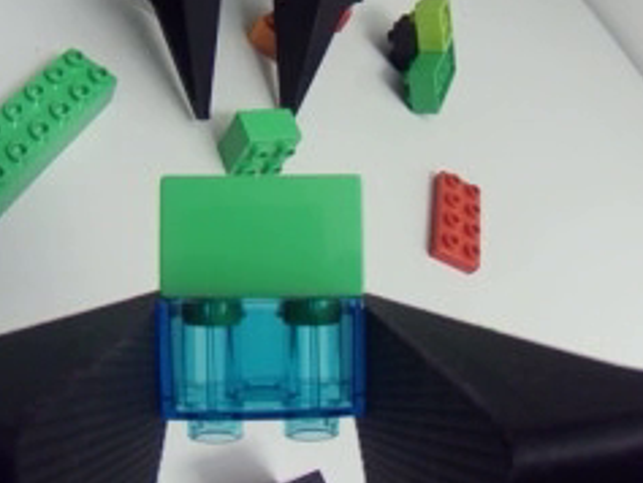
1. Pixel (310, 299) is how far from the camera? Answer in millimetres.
approx. 93 mm
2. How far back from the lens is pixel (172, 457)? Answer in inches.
approx. 9.3 in
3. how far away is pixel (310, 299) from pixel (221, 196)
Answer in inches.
approx. 0.8 in
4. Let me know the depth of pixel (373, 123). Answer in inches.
approx. 15.5 in
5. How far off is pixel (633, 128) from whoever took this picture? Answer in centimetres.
approx. 59.8 cm
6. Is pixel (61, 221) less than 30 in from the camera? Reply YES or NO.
YES
